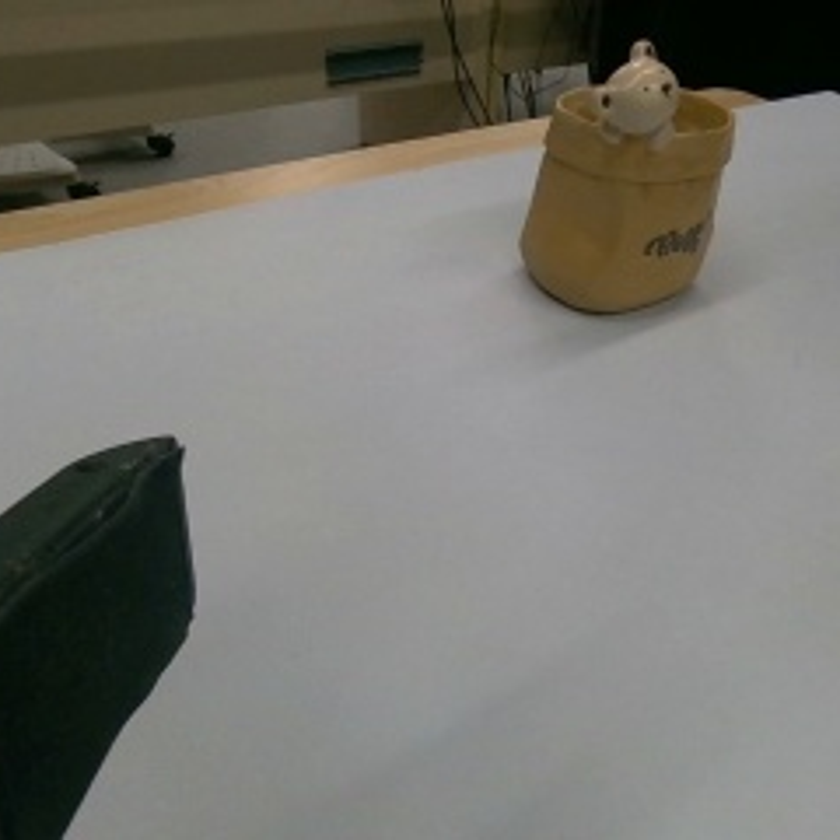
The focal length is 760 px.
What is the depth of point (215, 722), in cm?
17.9
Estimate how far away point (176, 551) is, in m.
0.086
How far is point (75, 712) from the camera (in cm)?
6.9
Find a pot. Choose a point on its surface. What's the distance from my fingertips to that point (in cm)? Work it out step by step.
Where the fingertips would meet: pixel (530, 470), depth ≈ 11.4 cm
Pot: pixel (624, 201), depth ≈ 30.0 cm
Ahead = object depth − fingertip depth = 30.0 − 11.4 = 18.6 cm
Right of the fingertips ≈ 5.3 cm
Down from the fingertips ≈ -9.4 cm
Straight-line distance = √(ahead² + right² + down²) = √(18.6² + 5.3² + (-9.4)²) = 21.5 cm
